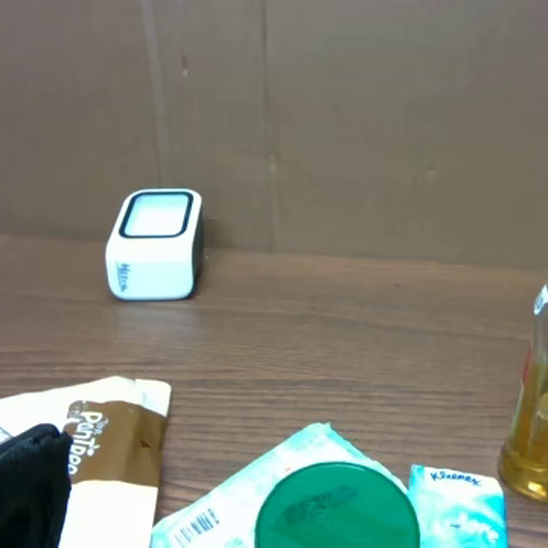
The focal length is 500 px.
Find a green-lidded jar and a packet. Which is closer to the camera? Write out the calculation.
Green-lidded jar: pixel (335, 507), depth ≈ 18.9 cm
Packet: pixel (457, 497), depth ≈ 27.1 cm
Comparison: 18.9 < 27.1
Closer to the camera: green-lidded jar
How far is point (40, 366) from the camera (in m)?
0.425
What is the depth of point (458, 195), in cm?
58.6
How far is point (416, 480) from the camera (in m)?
0.282
